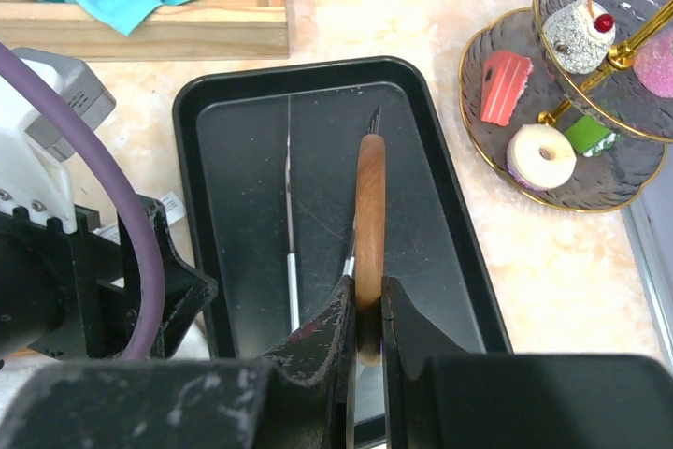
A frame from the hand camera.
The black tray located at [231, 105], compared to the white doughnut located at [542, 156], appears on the left side in the image.
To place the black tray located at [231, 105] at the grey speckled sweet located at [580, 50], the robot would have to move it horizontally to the right in the image.
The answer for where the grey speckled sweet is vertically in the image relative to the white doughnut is up.
